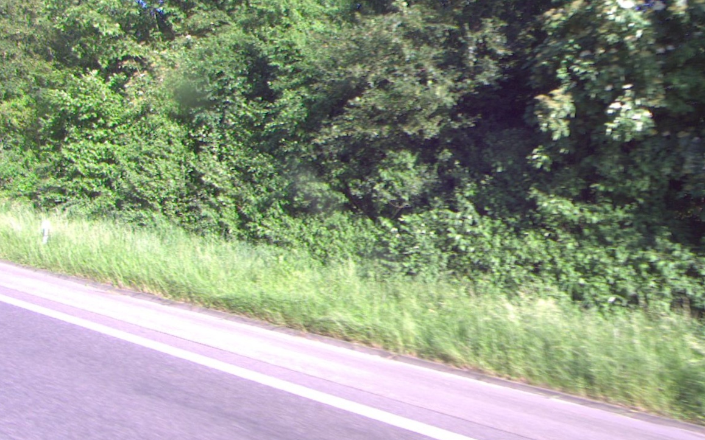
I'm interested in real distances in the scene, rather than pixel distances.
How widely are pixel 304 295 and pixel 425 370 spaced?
317cm

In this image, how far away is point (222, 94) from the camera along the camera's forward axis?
20.0 metres

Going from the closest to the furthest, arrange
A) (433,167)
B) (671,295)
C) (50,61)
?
1. (671,295)
2. (433,167)
3. (50,61)

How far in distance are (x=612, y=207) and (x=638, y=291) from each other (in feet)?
5.62

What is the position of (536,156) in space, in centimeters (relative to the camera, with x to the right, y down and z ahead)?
(405, -135, 1292)

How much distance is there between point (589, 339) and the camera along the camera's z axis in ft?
26.4

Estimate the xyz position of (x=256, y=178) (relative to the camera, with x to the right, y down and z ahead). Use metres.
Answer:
(-2.70, -1.13, 18.19)

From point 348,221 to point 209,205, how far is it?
18.9 feet

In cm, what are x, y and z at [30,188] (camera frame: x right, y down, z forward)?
(-1463, -128, 3065)

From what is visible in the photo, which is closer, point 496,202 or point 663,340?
point 663,340

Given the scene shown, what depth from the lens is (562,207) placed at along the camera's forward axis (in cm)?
1118

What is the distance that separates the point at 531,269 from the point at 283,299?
4.84 metres

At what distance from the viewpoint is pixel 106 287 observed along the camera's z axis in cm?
1485

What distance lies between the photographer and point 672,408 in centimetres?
685

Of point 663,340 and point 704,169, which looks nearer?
point 663,340

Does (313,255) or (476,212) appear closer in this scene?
(476,212)

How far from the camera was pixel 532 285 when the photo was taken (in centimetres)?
1164

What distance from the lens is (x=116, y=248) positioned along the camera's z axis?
16156 millimetres

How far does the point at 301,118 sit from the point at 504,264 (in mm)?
7173

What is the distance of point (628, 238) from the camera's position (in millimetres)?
10587

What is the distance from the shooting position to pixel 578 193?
11468 millimetres

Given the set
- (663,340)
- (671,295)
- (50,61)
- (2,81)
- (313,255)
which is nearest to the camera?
(663,340)

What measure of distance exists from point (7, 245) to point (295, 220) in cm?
795
